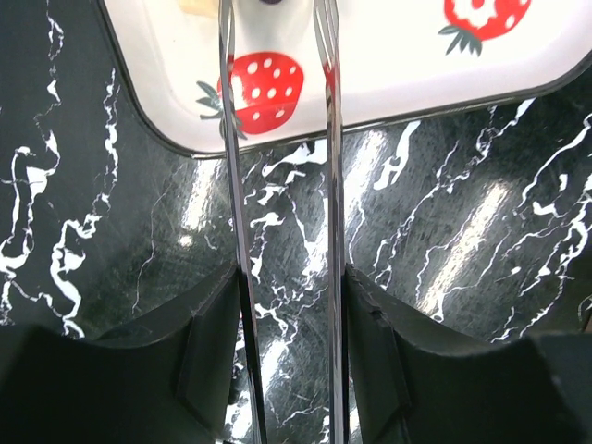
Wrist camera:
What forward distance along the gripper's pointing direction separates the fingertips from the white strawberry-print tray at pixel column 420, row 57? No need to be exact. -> Around 5 in.
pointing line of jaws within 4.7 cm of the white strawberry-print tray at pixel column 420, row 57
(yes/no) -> No.
